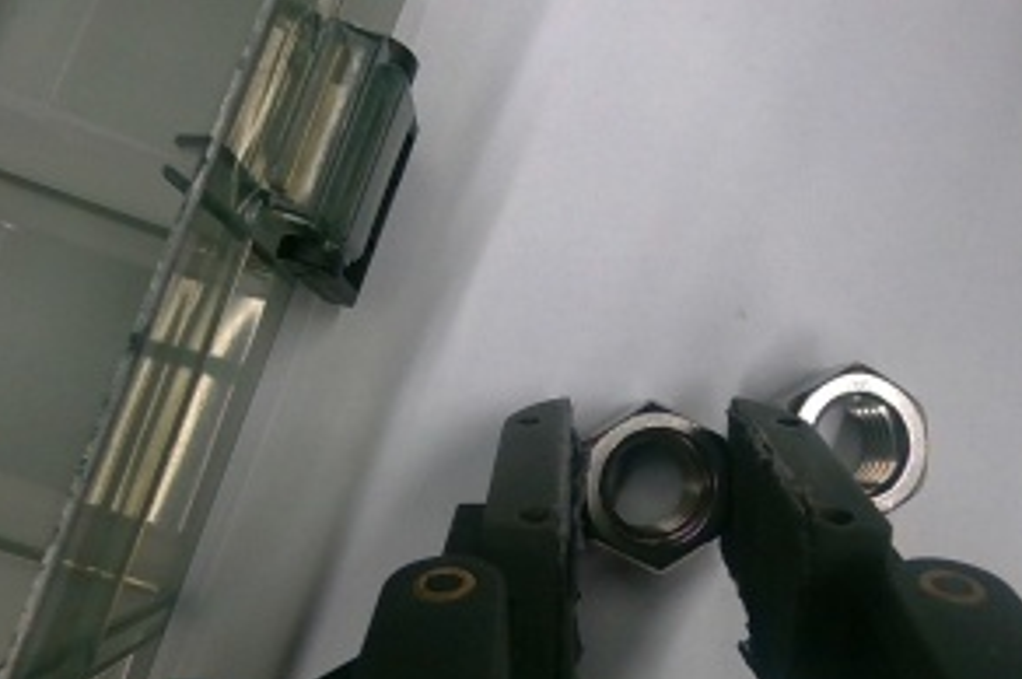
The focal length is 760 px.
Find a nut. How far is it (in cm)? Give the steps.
Pixel: (652, 477)
Endpoints: (649, 568), (661, 408)
Span in the image = √((661 - 649)² + (568 - 408)²) = 160 px
Real span ≈ 2.0 cm
Distance from the camera = focal length · real span / span in the image = 760 · 2.0 / 160 = 9.5 cm
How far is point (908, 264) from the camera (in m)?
0.122
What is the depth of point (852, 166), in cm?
12.1
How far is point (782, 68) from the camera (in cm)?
12.0
